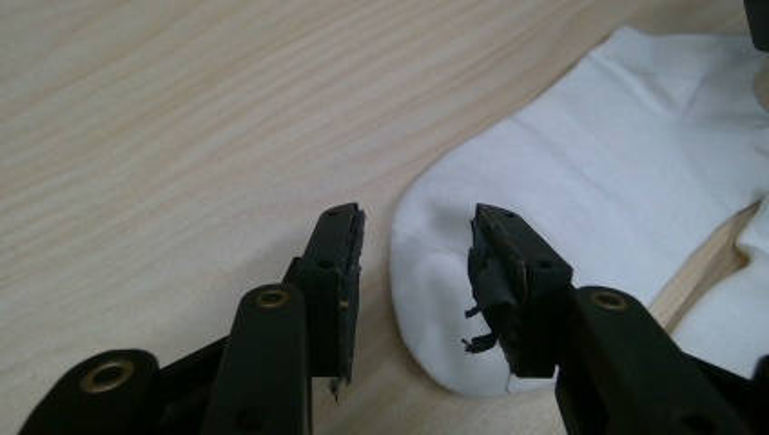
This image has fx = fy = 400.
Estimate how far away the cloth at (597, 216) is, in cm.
14.3
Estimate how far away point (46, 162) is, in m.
0.126
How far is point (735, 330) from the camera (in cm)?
12.7
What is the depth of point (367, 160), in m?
0.141
